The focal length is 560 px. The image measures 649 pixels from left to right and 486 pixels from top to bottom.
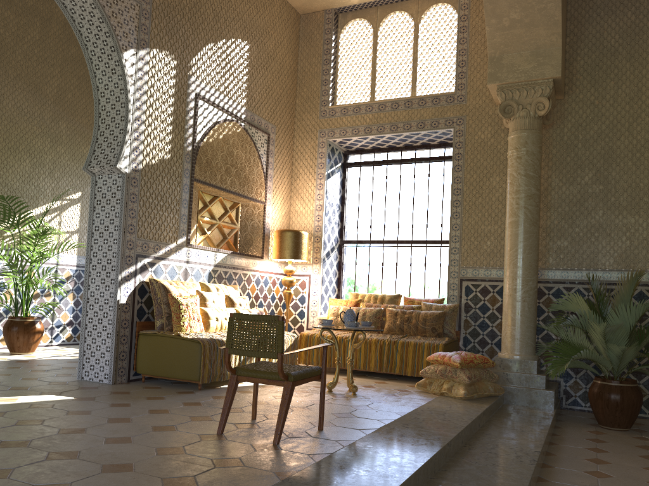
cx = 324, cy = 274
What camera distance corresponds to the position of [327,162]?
12533 millimetres

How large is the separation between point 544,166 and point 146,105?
7132 mm

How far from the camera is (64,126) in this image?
1327 centimetres

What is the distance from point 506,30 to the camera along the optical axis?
379 inches

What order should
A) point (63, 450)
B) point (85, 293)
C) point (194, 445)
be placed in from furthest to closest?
point (85, 293) > point (194, 445) > point (63, 450)

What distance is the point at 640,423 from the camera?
9.12m

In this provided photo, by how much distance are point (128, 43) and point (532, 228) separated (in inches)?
281

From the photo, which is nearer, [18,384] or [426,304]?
[18,384]

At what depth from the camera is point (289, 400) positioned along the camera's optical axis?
5416mm

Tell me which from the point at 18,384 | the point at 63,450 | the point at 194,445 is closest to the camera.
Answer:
the point at 63,450

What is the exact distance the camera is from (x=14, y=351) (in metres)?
11.1

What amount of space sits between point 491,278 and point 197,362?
588 centimetres

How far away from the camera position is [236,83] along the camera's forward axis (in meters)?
10.8

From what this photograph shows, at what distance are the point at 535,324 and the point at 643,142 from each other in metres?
3.73

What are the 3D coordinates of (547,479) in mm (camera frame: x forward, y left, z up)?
(5812, -2314, -2133)

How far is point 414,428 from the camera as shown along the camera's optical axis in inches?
246

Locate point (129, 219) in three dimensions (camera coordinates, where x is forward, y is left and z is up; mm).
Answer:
(8378, 2910, 813)

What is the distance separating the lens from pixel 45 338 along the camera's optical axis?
42.5 feet

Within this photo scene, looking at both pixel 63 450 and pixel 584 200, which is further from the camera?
pixel 584 200

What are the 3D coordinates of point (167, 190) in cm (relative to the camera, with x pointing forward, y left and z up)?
(911, 255, 136)

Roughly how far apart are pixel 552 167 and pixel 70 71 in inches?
436

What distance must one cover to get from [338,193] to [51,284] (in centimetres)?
700
